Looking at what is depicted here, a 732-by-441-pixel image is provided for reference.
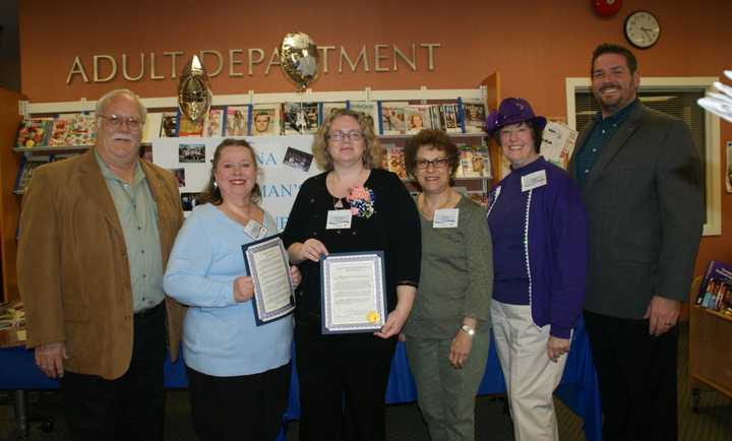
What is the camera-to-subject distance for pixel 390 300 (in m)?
1.98

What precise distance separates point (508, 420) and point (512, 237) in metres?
1.86

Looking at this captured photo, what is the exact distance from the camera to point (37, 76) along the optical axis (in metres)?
5.58

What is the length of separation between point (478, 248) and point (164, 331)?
62.0 inches

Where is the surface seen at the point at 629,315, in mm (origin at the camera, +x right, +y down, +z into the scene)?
(1266, 456, 2229)

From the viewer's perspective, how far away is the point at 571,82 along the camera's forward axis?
5.68m

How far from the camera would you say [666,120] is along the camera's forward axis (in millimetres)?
2234

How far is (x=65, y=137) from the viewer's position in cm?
514

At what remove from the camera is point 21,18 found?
18.3 feet

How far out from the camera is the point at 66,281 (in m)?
2.01

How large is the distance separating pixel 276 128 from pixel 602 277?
3.68 m

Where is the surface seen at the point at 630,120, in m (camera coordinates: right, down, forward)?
(1.33, -0.50, 2.34)

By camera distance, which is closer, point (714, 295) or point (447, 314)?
point (447, 314)

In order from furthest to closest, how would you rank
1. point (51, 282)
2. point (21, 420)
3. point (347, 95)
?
point (347, 95) > point (21, 420) > point (51, 282)

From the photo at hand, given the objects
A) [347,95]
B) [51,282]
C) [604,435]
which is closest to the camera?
[51,282]

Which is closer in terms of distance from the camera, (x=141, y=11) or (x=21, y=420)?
(x=21, y=420)

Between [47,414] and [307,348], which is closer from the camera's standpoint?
[307,348]

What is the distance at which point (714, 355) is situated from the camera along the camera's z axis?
3359 millimetres

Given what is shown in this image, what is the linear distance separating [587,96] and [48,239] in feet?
19.6

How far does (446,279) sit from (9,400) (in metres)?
3.71

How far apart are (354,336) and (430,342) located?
418mm

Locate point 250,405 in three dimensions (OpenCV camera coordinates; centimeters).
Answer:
(-47, 76, 191)

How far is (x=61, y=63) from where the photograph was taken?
5586mm
